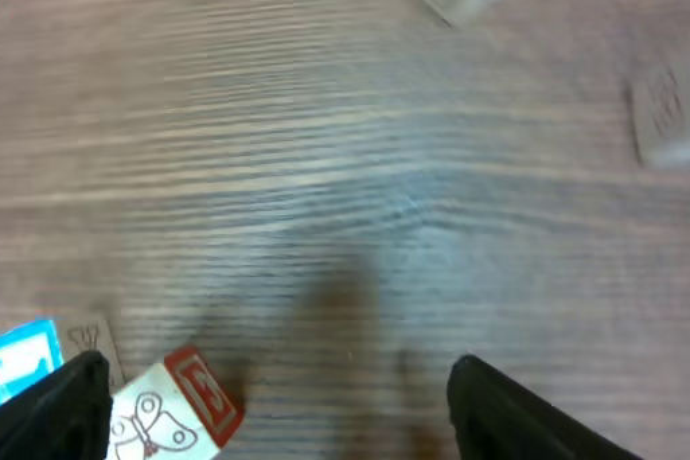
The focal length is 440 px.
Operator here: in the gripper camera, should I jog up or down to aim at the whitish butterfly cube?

down

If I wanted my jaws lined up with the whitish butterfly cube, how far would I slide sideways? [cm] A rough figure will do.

left: 3 cm

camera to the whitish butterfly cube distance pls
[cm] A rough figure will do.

around 12 cm

